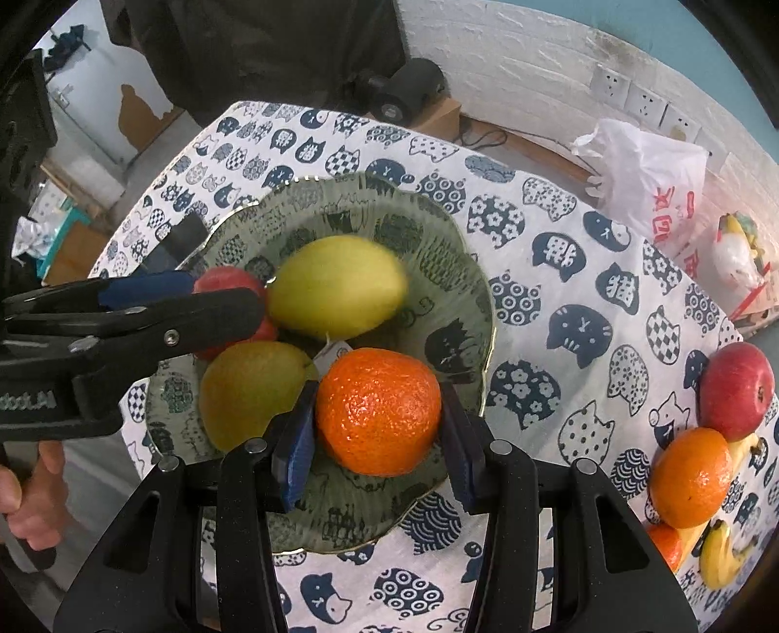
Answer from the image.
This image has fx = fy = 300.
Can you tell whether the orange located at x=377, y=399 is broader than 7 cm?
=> no
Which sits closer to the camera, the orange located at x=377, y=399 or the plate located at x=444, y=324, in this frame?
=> The orange.
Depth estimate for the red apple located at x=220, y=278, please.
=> 18.0 cm from the camera.
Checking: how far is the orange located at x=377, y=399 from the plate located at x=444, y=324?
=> Best guess: 10.7 cm.
